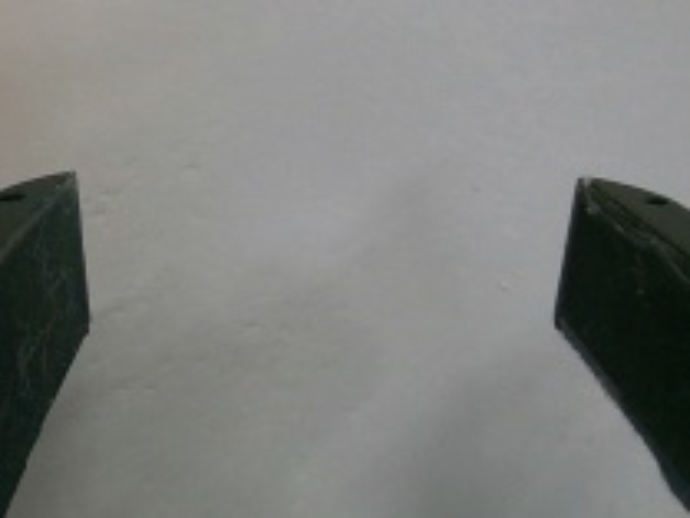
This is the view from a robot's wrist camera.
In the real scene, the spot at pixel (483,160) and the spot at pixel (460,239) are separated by 0.020 meters, point to point.
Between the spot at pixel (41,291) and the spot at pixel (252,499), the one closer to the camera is the spot at pixel (41,291).
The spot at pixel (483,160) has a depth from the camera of 0.149 meters.
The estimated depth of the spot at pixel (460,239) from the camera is 0.140 meters.
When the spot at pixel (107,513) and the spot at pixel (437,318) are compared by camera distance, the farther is the spot at pixel (437,318).
